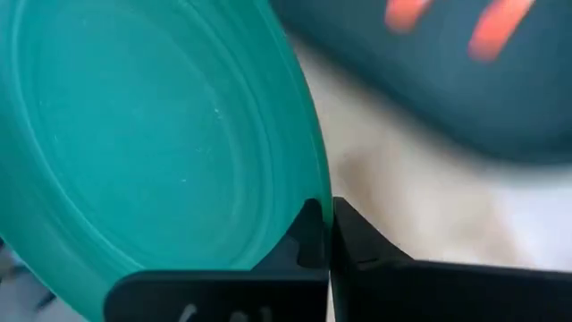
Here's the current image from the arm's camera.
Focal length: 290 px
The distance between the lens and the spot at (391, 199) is 21.4 centimetres.
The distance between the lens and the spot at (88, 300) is 18.3 centimetres.
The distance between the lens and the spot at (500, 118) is 17.9 centimetres.
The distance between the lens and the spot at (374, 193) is 21.9 centimetres.
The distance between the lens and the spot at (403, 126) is 20.3 centimetres.
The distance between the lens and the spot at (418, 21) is 18.8 centimetres.
